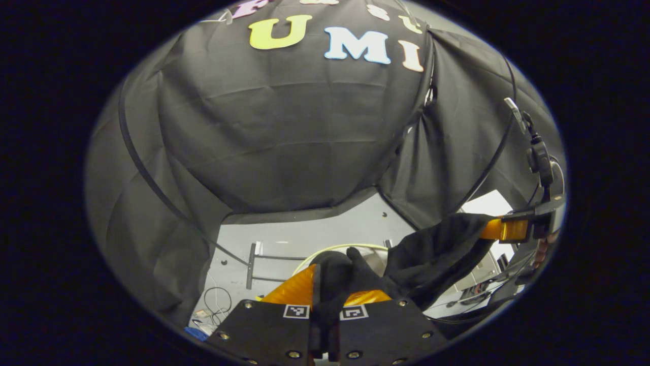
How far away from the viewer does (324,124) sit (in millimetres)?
729

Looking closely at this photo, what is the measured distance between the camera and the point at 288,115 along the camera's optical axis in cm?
66.3

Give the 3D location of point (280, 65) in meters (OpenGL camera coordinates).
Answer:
(-0.190, 0.577, -0.491)

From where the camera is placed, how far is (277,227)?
102.1 cm

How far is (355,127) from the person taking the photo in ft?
2.526

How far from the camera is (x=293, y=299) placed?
0.078 m

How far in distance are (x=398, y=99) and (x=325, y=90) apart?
0.418 metres

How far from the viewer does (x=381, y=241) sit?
3.246ft

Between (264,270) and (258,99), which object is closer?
(258,99)

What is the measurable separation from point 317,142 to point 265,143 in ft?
0.854

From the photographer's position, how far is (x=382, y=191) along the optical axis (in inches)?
47.85

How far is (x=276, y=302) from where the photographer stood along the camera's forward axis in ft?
0.238

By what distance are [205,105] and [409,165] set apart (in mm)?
1341

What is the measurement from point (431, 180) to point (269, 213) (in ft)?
3.865

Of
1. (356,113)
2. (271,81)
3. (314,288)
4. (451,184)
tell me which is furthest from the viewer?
(451,184)

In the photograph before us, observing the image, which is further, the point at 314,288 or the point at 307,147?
the point at 307,147

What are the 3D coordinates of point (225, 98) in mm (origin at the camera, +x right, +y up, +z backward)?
(-444, 440, -523)

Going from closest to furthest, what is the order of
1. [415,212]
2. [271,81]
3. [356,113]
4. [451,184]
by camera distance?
[271,81] → [356,113] → [451,184] → [415,212]

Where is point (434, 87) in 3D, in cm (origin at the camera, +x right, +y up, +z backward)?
(69.4, 70.3, -66.7)

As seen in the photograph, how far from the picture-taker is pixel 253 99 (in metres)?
0.572

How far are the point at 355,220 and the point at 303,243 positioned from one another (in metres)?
0.389

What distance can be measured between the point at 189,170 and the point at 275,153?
53.4 cm

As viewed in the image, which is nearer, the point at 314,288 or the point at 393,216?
the point at 314,288
